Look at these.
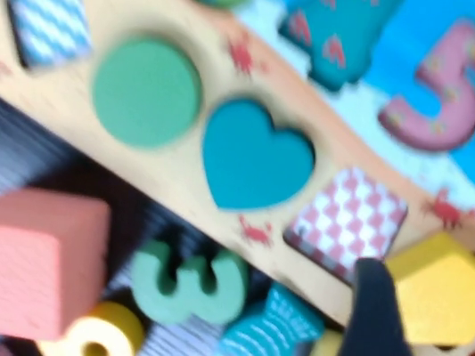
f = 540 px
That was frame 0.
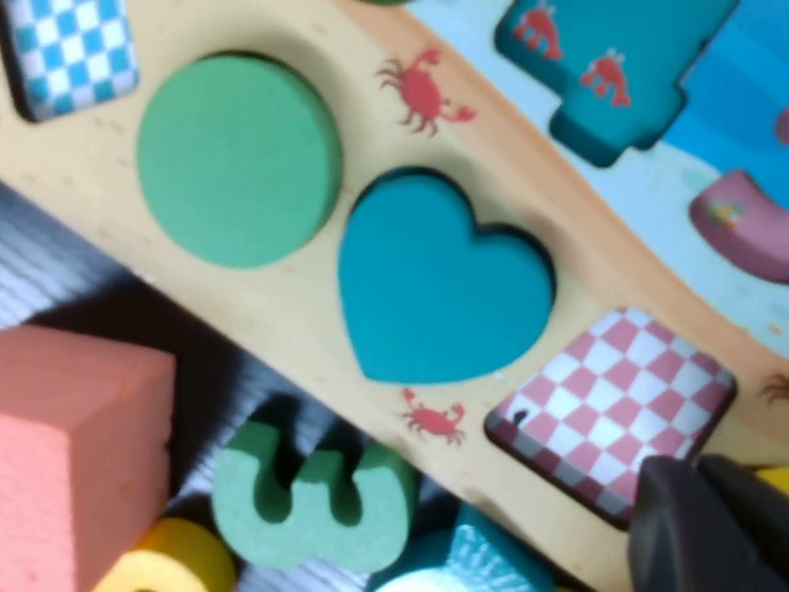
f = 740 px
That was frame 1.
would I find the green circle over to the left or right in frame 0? left
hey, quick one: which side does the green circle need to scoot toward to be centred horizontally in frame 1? right
